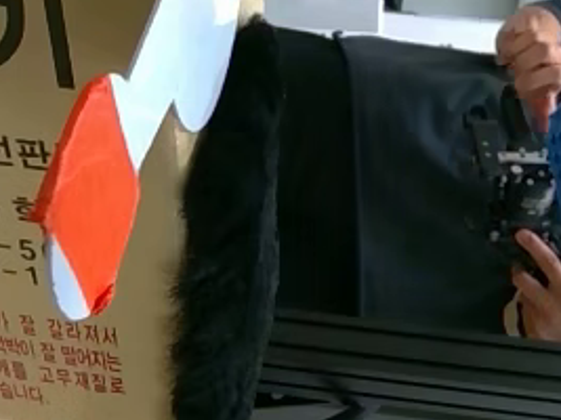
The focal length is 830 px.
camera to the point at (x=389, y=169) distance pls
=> 97.7 cm
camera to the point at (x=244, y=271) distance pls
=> 18.0 cm
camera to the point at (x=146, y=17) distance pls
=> 12.9 cm
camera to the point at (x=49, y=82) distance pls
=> 14.2 cm
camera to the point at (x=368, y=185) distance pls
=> 98.0 cm
